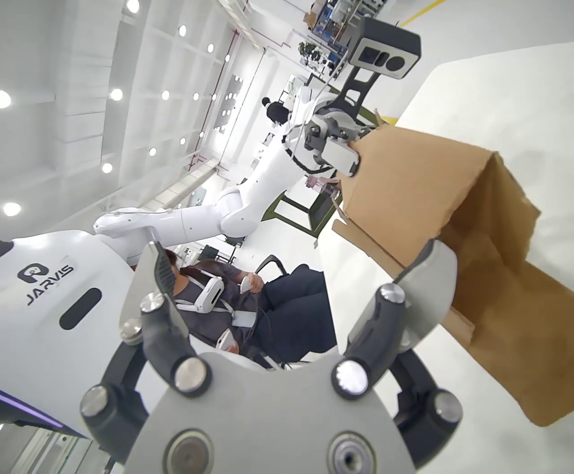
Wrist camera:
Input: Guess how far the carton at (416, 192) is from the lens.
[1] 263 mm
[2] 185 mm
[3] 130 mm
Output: 3
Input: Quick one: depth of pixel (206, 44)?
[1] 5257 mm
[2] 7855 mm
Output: 1
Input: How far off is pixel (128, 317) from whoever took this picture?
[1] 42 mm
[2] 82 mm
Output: 2
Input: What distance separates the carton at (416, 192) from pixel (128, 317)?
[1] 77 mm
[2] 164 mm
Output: 2
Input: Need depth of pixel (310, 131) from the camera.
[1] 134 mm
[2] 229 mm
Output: 2
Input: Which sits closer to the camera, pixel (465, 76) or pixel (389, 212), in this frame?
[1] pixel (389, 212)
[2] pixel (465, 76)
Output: 1
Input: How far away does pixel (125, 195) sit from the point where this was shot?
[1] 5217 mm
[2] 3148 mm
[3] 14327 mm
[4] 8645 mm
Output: 1
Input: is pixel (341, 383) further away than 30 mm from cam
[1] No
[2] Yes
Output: 2
